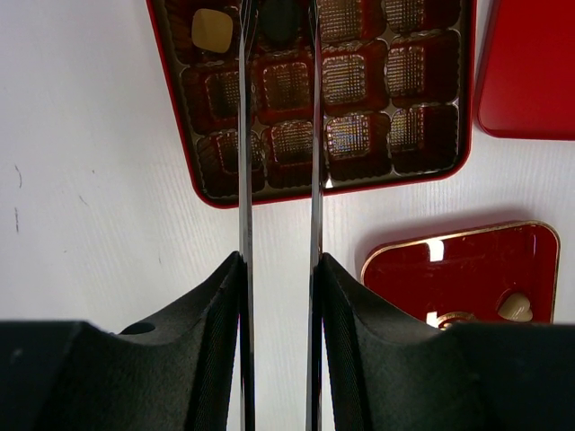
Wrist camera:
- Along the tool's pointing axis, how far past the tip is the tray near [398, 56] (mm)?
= 152
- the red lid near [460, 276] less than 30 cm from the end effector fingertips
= yes
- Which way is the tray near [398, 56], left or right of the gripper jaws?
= right
